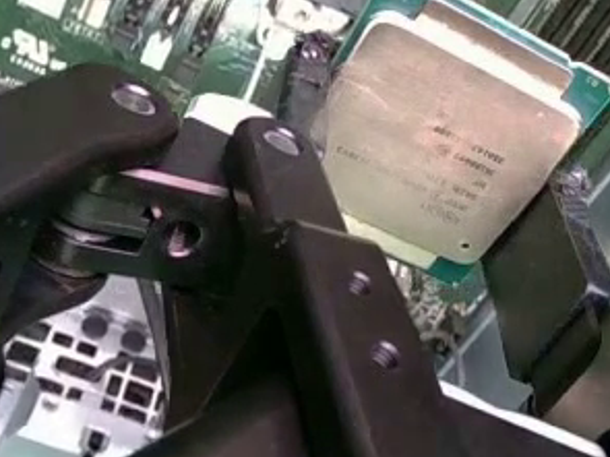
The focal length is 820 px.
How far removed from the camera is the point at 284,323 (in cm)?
8.7

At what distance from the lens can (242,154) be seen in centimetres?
11.0

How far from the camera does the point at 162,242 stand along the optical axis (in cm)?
10.7

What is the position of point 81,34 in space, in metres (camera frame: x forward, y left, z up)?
(0.258, 0.069, 0.061)

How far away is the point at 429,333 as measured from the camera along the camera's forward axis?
31.9 cm

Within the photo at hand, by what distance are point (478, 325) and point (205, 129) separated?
0.708 ft

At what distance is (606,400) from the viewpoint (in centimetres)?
10.6

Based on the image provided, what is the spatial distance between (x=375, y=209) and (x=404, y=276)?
0.502 feet

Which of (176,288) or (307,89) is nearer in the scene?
(176,288)

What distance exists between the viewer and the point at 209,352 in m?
0.107

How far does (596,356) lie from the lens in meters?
0.119

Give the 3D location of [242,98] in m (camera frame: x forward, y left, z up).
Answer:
(0.268, 0.020, 0.043)

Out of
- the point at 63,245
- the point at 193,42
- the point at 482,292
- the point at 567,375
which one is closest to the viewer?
the point at 63,245

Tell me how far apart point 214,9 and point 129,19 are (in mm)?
25

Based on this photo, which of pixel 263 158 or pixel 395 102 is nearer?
pixel 263 158

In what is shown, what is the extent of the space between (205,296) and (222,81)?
0.535ft

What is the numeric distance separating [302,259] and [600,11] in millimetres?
188

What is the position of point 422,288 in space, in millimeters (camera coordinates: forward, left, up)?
(311, -45, -23)

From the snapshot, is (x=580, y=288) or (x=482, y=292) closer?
(x=580, y=288)

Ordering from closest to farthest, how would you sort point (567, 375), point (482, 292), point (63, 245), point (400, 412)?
point (400, 412) < point (63, 245) < point (567, 375) < point (482, 292)

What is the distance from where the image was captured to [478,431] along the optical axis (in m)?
0.088

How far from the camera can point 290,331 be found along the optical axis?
85 mm

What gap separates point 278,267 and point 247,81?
0.594ft
